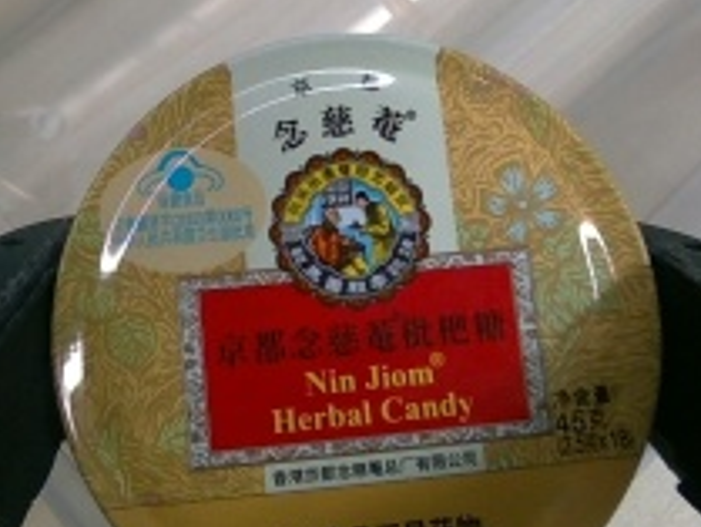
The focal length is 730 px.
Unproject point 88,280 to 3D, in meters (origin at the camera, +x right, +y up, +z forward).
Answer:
(-0.029, -0.002, 0.078)

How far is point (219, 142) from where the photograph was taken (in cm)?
8.0

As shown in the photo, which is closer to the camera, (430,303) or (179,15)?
(430,303)

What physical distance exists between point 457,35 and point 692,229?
9.3 centimetres

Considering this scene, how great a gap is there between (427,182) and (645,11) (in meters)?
0.195

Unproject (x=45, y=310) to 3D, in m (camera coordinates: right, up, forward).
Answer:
(-0.035, -0.005, 0.082)

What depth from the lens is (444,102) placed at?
0.083 metres

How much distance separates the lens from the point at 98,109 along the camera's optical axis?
221mm

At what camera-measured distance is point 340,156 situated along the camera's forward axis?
0.081 meters

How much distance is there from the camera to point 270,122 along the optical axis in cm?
8.1

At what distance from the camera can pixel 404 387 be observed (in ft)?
0.267

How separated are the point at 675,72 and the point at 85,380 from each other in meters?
0.221

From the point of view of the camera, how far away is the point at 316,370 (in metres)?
0.080

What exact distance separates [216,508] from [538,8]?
207mm

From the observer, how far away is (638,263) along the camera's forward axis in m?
0.086

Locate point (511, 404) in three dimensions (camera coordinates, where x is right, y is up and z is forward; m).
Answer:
(0.017, -0.015, 0.083)

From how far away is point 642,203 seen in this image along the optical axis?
0.231 meters

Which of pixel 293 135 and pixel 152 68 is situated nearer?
pixel 293 135

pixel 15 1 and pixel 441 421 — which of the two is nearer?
pixel 441 421

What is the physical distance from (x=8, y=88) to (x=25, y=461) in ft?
0.586
